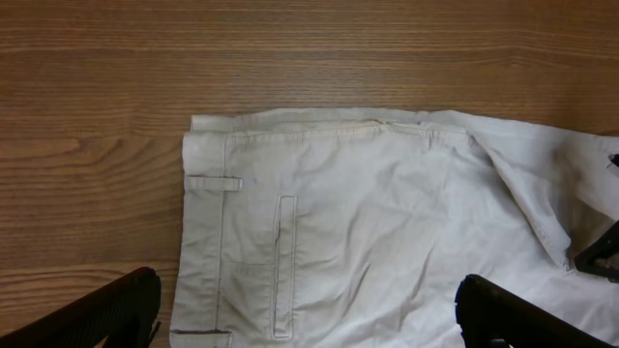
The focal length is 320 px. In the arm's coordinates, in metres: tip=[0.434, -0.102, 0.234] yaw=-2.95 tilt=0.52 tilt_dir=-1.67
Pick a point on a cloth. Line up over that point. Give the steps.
Cloth: at (355, 204)
Going straight down, the gripper lands at: (272, 216)
Gap right in the image: about 0.088 m
Gap up in the image: about 0.013 m
Image right, in the arm's axes = (cos(yaw), sin(yaw)) = (cos(-2.95), sin(-2.95)) = (-0.982, -0.190)
Image up, in the arm's axes = (-sin(yaw), cos(yaw)) = (0.190, -0.982)
Move = gap right * image right + gap up * image up = 0.088 * (-0.982, -0.190) + 0.013 * (0.190, -0.982) = (-0.084, -0.029) m
Target = tip + move = (0.434, -0.102) + (-0.084, -0.029) = (0.350, -0.131) m
Distance to move = sqrt((-0.084)^2 + (-0.029)^2) = 0.089 m
Lined up before moving (within 0.02 m)? 0.089 >= 0.02, so no
